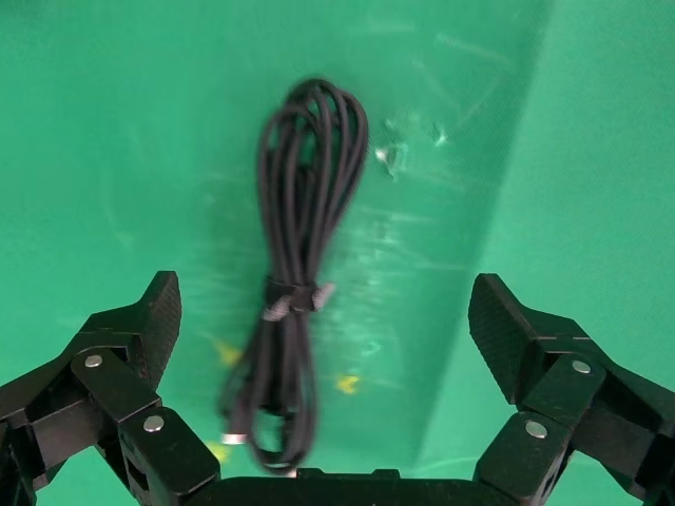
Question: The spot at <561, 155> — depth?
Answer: 22.0 centimeters

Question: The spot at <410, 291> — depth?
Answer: 23.4 centimeters

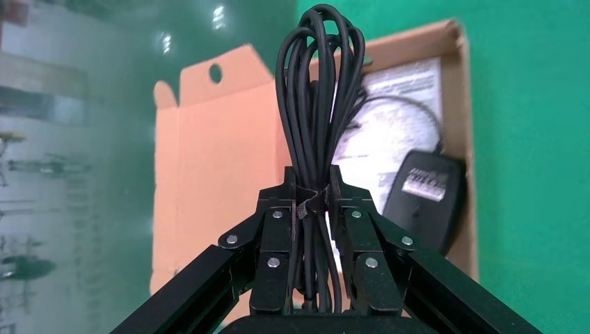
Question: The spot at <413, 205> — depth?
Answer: 24.4 centimeters

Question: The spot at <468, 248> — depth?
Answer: 23.7 centimeters

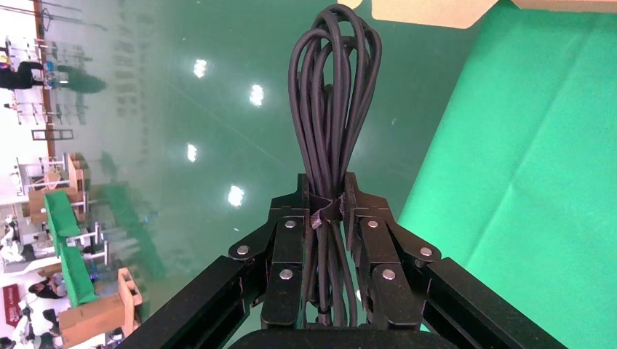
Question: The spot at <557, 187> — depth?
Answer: 37.2 centimeters

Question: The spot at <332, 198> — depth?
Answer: 15.9 centimeters

